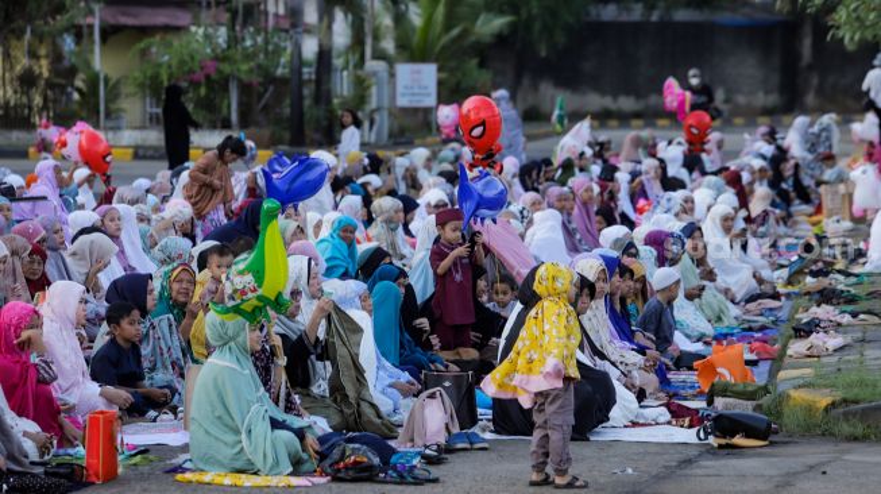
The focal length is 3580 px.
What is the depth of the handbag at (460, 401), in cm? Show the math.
Opposite edges: (462, 371), (462, 430)
True size: about 32.1 cm
Apparent size = 430 - 371 = 59 px
Depth = focal length * true size / apparent size = 3580 * 32.1 / 59 = 1947.8 cm
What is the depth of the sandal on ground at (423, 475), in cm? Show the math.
Opposite edges: (410, 476), (439, 476)
True size: about 13.3 cm
Apparent size = 439 - 410 = 29 px
Depth = focal length * true size / apparent size = 3580 * 13.3 / 29 = 1641.9 cm
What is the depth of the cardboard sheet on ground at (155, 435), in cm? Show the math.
Opposite edges: (122, 433), (188, 433)
True size: about 35.2 cm
Apparent size = 188 - 122 = 66 px
Depth = focal length * true size / apparent size = 3580 * 35.2 / 66 = 1909.3 cm
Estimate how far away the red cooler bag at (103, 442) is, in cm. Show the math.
Opposite edges: (101, 409), (101, 483)
True size: about 34.2 cm
Apparent size = 483 - 409 = 74 px
Depth = focal length * true size / apparent size = 3580 * 34.2 / 74 = 1654.5 cm
